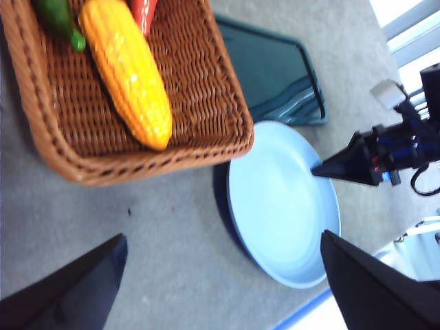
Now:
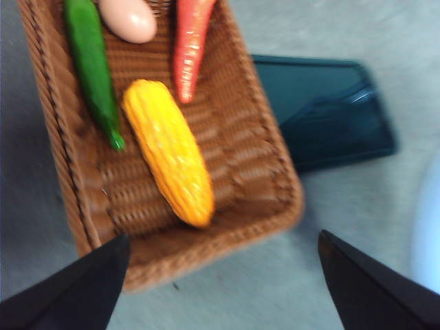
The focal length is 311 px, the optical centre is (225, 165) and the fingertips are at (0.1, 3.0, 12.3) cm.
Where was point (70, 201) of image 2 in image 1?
[27, 88]
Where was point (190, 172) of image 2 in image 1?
[152, 90]
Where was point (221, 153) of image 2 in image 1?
[178, 93]
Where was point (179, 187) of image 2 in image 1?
[139, 104]
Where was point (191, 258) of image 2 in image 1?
[154, 165]
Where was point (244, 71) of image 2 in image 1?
[202, 11]
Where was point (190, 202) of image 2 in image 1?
[152, 120]
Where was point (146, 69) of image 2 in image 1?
out of view
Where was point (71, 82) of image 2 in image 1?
out of view
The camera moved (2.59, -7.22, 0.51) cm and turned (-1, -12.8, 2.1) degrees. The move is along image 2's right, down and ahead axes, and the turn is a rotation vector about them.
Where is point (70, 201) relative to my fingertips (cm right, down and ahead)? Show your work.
Same point in image 1: (27, 88)
Lens distortion: small
With the camera's turn undone = (27, 88) rotated by (1, 12.8, -2.1) degrees = (111, 96)
Shift in y = 96 − 201 = -105 px
Pixels from centre = 96 − 165 = -69 px
Depth = (focal length × move down − pixels from centre × move ahead) / shift = (311 × (-7.22) − (-69) × 0.51) / (-105) = (-2245.42 − (-35.19)) / (-105) = -2210.23 / (-105) = 21.0 cm
Right of the camera ≈ -10.3 cm
Down from the camera ≈ 2.4 cm
Offset = (right, down, depth) − fingertips = (-10.3, 2.4, 21.0) − (0.1, 3.0, 12.3) = (-10.4, -0.6, 8.7) cm
If I closed now, would that point be between the fingertips? no
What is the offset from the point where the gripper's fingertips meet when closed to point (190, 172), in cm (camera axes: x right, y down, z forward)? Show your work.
Same point in image 1: (152, 90)
Lens distortion: small
With the camera's turn undone = (152, 90) rotated by (1, 12.8, -2.1) degrees = (220, 88)
Shift in y = 88 − 172 = -84 px
Pixels from centre = 88 − 165 = -77 px
Depth = (focal length × move down − pixels from centre × move ahead) / shift = (311 × (-7.22) − (-77) × 0.51) / (-84) = (-2245.42 − (-39.27)) / (-84) = -2206.15 / (-84) = 26.3 cm
Right of the camera = (x − centre x) × depth / focal length = (190 − 225) × 26.3 / 311 = -3.0 cm
Down from the camera = (y − centre y) × depth / focal length = (172 − 165) × 26.3 / 311 = 0.6 cm
Offset = (right, down, depth) − fingertips = (-3.0, 0.6, 26.3) − (0.1, 3.0, 12.3) = (-3.1, -2.4, 14.0) cm
If I closed now, would that point be between the fingertips? no
